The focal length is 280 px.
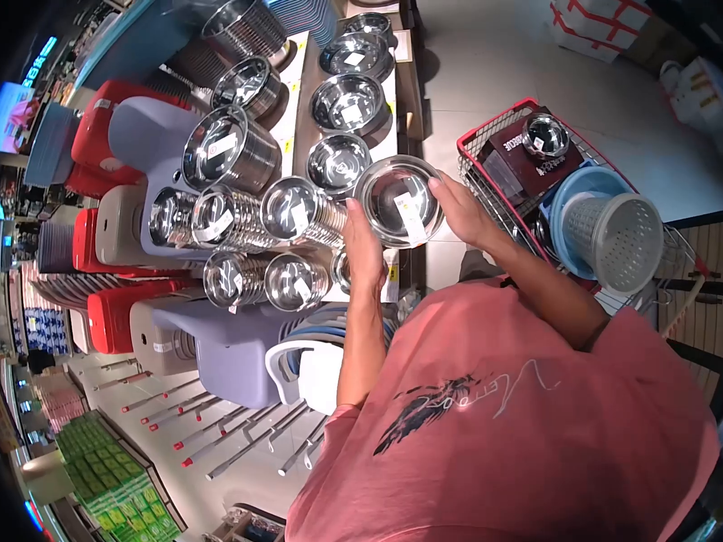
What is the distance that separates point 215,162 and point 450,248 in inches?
47.03

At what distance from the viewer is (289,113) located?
0.60m

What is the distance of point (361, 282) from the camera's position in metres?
0.37

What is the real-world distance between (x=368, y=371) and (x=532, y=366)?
243 millimetres

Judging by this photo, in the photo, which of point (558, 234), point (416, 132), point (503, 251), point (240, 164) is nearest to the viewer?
point (503, 251)

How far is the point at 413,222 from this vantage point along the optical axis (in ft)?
1.33

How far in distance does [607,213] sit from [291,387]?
3.240ft

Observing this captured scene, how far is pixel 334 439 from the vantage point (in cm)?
32.1

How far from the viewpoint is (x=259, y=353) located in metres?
0.80

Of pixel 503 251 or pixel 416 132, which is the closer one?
pixel 503 251

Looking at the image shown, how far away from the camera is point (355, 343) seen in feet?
1.27

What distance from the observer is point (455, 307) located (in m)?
0.39

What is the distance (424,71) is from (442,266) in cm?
123.4

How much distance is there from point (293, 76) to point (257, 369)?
874 millimetres

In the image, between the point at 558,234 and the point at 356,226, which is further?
the point at 558,234

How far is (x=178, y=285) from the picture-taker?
1.20 metres

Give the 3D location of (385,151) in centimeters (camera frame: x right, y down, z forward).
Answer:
(5.9, -30.8, 66.7)

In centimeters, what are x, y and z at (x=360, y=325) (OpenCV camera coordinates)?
(-0.2, 7.7, 38.4)

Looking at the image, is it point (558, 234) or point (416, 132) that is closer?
point (558, 234)

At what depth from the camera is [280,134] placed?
0.59m

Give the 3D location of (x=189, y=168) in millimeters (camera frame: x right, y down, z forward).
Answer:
(-367, -216, 474)

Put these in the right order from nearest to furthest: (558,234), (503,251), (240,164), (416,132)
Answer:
(503,251) < (240,164) < (558,234) < (416,132)

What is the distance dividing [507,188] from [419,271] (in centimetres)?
69.3
